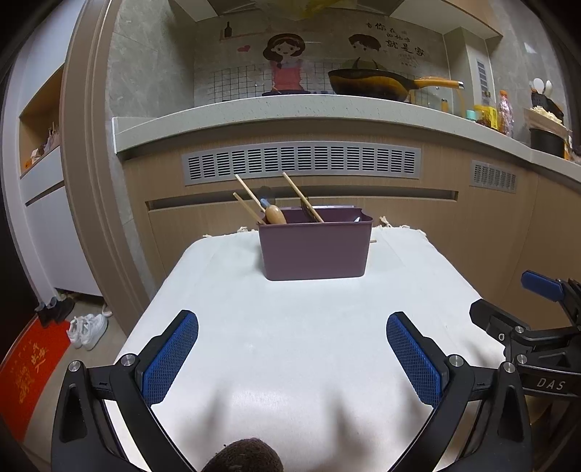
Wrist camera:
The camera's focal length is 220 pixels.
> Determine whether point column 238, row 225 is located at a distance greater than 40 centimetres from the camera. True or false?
True.
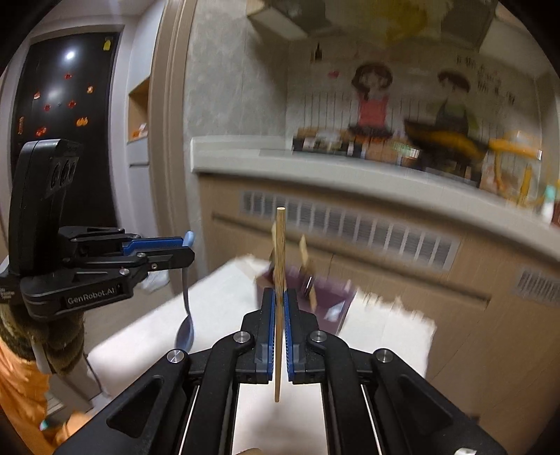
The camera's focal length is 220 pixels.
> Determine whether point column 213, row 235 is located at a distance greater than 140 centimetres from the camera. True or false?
False.
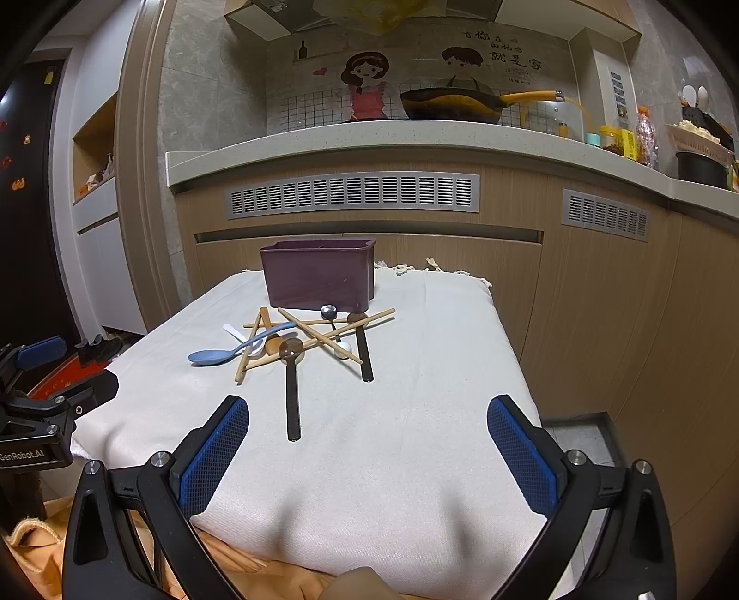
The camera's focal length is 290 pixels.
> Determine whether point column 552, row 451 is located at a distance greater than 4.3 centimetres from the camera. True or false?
True.
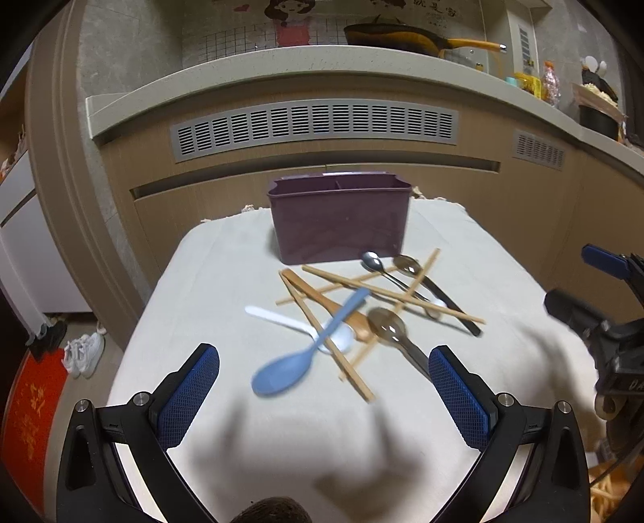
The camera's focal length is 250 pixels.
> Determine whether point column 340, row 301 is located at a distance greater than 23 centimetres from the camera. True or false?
True.
